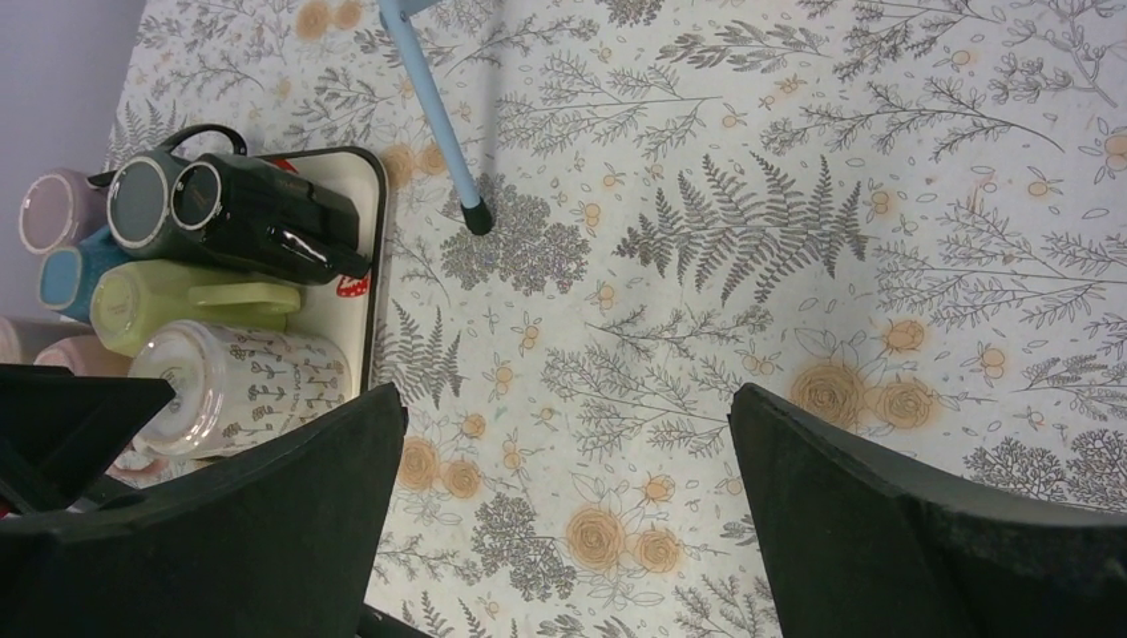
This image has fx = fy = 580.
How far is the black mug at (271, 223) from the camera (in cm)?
42.0
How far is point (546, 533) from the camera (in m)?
0.390
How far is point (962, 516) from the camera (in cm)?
6.3
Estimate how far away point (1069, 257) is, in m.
0.307
